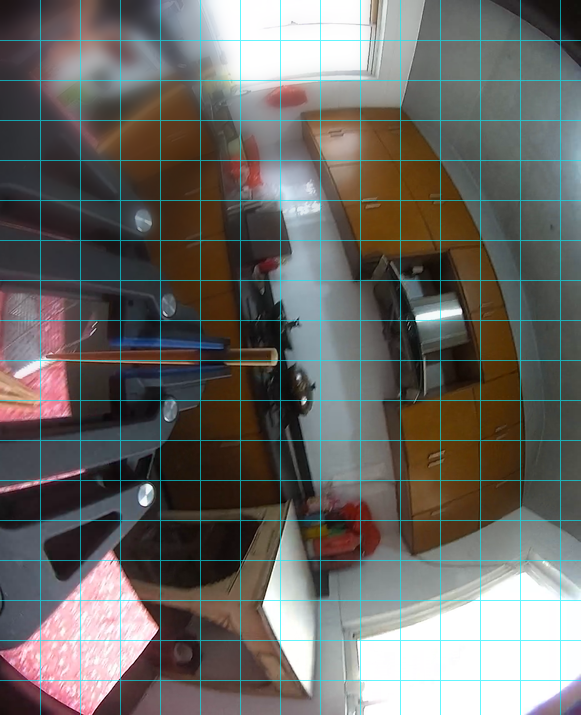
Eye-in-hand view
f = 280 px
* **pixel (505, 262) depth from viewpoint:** 1.44 m.
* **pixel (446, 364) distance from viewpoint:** 1.79 m.
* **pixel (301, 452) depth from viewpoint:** 1.82 m.
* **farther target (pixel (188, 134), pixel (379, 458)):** Pixel (379, 458).
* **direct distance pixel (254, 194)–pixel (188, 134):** 0.78 m.
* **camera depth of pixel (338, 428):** 1.83 m.
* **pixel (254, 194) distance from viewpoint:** 1.93 m.
